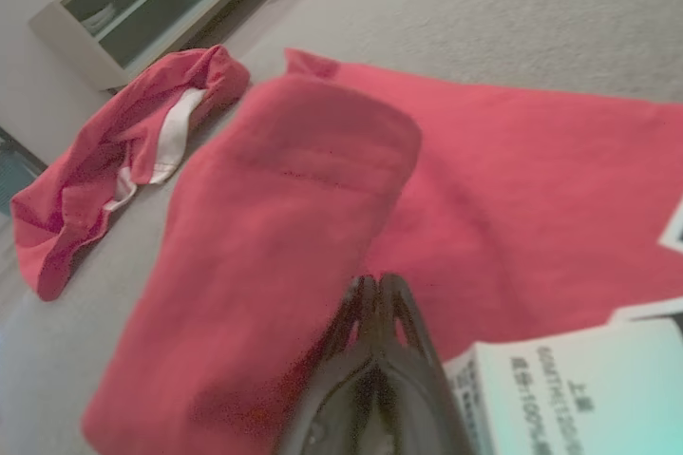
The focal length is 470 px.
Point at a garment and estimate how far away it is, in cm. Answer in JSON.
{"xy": [563, 211], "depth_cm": 10.4}
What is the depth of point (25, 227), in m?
0.361
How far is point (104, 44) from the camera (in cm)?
185.4
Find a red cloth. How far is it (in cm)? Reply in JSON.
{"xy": [61, 213], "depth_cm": 36.0}
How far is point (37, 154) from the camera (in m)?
1.975
